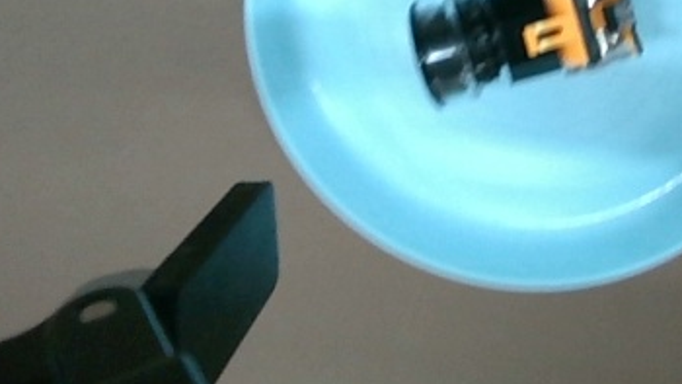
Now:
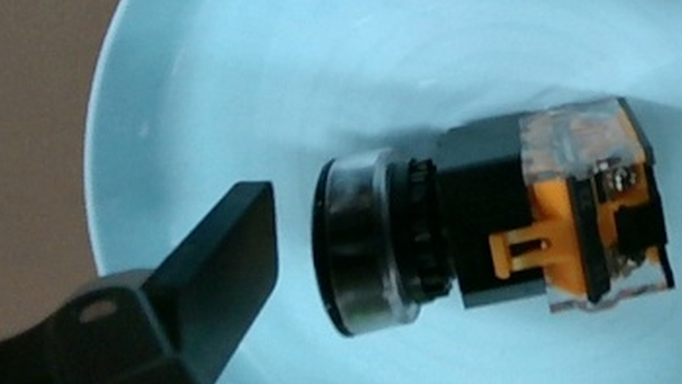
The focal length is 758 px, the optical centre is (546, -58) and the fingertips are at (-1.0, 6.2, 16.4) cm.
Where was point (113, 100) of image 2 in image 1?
out of view
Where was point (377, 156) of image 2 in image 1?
out of view
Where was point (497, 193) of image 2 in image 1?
[525, 5]
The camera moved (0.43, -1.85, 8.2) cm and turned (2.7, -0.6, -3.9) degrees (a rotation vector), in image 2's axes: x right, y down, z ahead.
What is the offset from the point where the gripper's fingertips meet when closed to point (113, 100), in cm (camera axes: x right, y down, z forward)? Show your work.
Match in image 1: out of view, so can't triangulate
Depth by eye ≈ 16.7 cm
Right of the camera = (x − centre x) × depth ÷ focal length = (113 − 546) × 16.7 ÷ 758 = -9.5 cm
Down from the camera = (y − centre y) × depth ÷ focal length = (100 − (-58)) × 16.7 ÷ 758 = 3.5 cm
From the fingertips = (right, down, depth) − fingertips = (-9.5, 3.5, 16.7) − (-1.0, 6.2, 16.4) = (-8.5, -2.7, 0.3) cm
Would the fingertips close on that exact spot? no
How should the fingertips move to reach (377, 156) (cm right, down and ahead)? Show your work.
Match in image 1: out of view, so can't triangulate
Depth by eye ≈ 15.6 cm
Right of the camera = (x − centre x) × depth ÷ focal length = (377 − 546) × 15.6 ÷ 758 = -3.5 cm
Down from the camera = (y − centre y) × depth ÷ focal length = (156 − (-58)) × 15.6 ÷ 758 = 4.4 cm
From the fingertips = (right, down, depth) − fingertips = (-3.5, 4.4, 15.6) − (-1.0, 6.2, 16.4) = (-2.5, -1.8, -0.8) cm
Would the fingertips close on that exact spot? no
